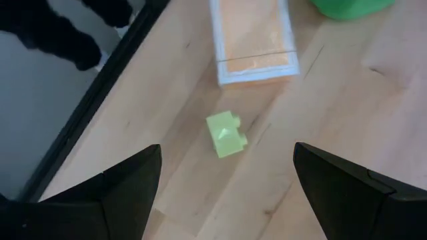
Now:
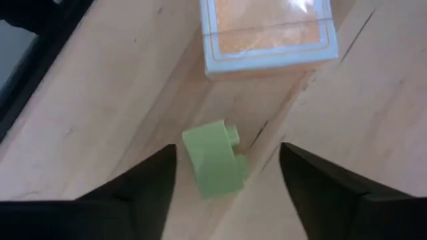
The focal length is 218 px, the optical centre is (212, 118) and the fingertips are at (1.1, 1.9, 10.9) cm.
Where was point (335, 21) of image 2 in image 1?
[297, 53]
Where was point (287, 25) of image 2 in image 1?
[268, 54]
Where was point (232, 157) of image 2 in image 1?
[236, 133]
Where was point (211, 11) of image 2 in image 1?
[221, 46]
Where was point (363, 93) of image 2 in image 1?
[318, 97]
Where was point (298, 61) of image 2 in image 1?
[275, 76]
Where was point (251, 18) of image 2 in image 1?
[246, 50]
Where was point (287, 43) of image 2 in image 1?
[269, 65]
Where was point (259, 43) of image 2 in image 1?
[252, 66]
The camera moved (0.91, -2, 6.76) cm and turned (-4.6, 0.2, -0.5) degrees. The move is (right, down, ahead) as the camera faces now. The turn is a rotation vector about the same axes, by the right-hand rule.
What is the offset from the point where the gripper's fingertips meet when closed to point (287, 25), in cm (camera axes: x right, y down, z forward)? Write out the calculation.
Same point in image 1: (268, 54)
Lens distortion: small
Corrected for the turn = (268, 54) rotated by (4.6, -0.2, 0.5) degrees = (269, 35)
Shift in x = 269 - 287 = -18 px
Pixels from centre = 269 - 212 = 57 px
Depth = (focal length × move right - pixels from centre × move ahead) / shift = (218 × 0.91 - 57 × 6.76) / (-18) = (198.38 - 385.32) / (-18) = -186.94 / (-18) = 10.4 cm
Right of the camera = (x - centre x) × depth / focal length = (287 - 212) × 10.4 / 218 = 3.6 cm
Down from the camera = (y - centre y) × depth / focal length = (25 - 118) × 10.4 / 218 = -4.4 cm
Offset = (right, down, depth) - fingertips = (3.6, -4.4, 10.4) - (1.1, 1.9, 10.9) = (2.5, -6.3, -0.5) cm
Would the fingertips close on that exact spot? no
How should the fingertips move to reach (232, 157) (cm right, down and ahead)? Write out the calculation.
Same point in image 1: (236, 133)
Lens distortion: small
Corrected for the turn = (236, 133) rotated by (4.6, -0.2, 0.5) degrees = (235, 116)
Shift in y = 116 - 157 = -41 px
Pixels from centre = 116 - 118 = -2 px
Depth = (focal length × move down - pixels from centre × move ahead) / shift = (218 × (-2) - (-2) × 6.76) / (-41) = (-436 - (-13.52)) / (-41) = -422.48 / (-41) = 10.3 cm
Right of the camera = (x - centre x) × depth / focal length = (232 - 212) × 10.3 / 218 = 0.9 cm
Down from the camera = (y - centre y) × depth / focal length = (157 - 118) × 10.3 / 218 = 1.8 cm
Offset = (right, down, depth) - fingertips = (0.9, 1.8, 10.3) - (1.1, 1.9, 10.9) = (-0.2, -0.1, -0.6) cm
Would the fingertips close on that exact spot? yes
